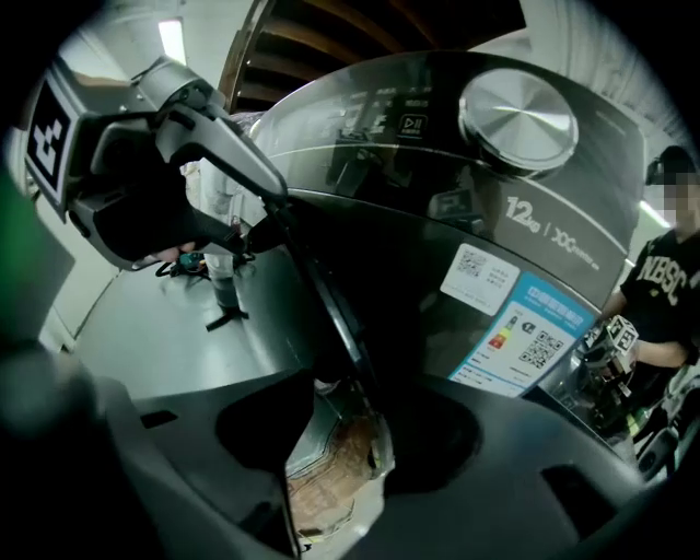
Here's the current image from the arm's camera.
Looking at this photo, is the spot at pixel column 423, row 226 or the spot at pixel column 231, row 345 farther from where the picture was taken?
The spot at pixel column 231, row 345
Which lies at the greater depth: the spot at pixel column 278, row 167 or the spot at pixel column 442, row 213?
The spot at pixel column 278, row 167
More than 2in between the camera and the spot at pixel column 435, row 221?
Yes
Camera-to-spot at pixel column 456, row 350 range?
About 3.8in
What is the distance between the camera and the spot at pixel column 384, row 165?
About 3.8in
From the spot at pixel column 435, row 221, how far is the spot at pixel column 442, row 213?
About 0.2in
